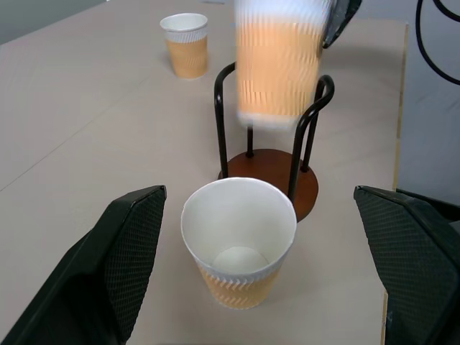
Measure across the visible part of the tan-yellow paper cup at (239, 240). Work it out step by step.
True size ≈ 6.7 cm
Edges: (197, 263), (294, 212)
Apparent size = √((294 - 197)² + (263 - 212)²) = 110 px
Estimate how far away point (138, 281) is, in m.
0.076
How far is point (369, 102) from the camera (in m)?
0.403
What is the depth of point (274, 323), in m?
0.214
